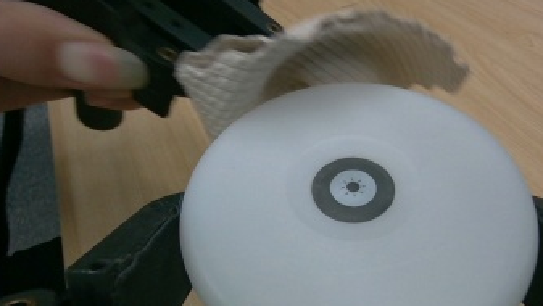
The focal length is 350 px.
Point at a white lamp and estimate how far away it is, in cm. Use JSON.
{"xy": [360, 223], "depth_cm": 6.9}
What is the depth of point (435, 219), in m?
0.069
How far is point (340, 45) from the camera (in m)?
0.106
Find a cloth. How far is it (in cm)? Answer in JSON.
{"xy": [268, 68], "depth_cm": 10.2}
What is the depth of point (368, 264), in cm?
6.4
